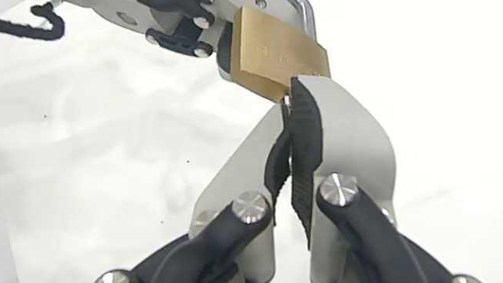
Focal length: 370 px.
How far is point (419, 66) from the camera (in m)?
0.364
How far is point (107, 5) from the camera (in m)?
0.187
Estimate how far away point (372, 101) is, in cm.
35.3
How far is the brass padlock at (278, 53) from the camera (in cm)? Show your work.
Real span: about 3.8 cm
Endpoints: (260, 96), (291, 25)
Span in the image = sqrt((291 - 260)^2 + (96 - 25)^2) = 77 px
Distance = focal length * real span / span in the image = 370 * 3.8 / 77 = 18.3 cm
